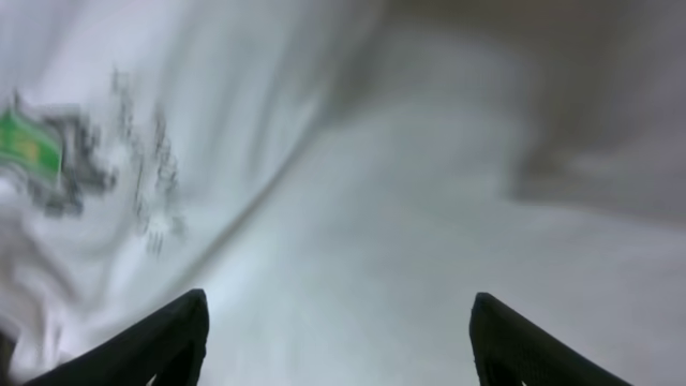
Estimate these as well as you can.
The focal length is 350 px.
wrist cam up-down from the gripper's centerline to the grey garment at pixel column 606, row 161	up by 0.037 m
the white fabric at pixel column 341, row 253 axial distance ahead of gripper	0.062 m
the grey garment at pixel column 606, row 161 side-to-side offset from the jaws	right by 0.078 m
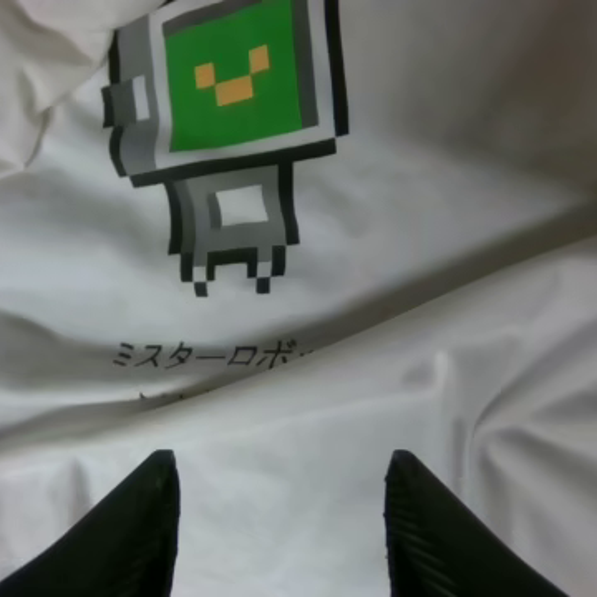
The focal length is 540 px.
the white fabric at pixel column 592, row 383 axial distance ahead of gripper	0.078 m
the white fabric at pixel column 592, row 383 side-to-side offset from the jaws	right by 0.102 m
